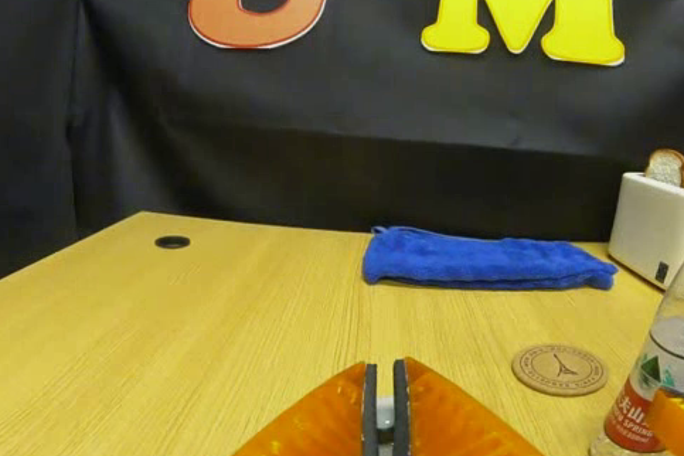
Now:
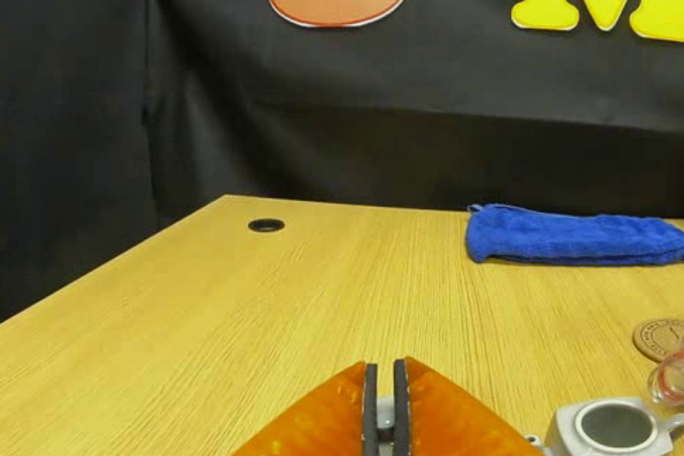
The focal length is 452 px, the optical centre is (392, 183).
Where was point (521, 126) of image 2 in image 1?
[425, 149]
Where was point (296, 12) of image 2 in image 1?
[213, 32]
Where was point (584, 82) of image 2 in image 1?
[491, 105]
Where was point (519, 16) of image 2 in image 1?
[429, 39]
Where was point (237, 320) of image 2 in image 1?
[124, 332]
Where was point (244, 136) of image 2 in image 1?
[160, 154]
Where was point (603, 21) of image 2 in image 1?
[515, 44]
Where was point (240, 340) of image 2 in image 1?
[123, 350]
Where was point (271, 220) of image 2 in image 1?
[177, 237]
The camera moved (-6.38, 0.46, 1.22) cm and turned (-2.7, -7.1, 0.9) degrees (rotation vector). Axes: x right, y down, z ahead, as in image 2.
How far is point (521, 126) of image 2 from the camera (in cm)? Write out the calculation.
In image 1: (425, 149)
Lens distortion: too large to triangulate
Depth ≈ 68.0 cm
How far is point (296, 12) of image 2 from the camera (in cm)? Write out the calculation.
In image 1: (213, 32)
Lens distortion: too large to triangulate
Depth ≈ 72.3 cm
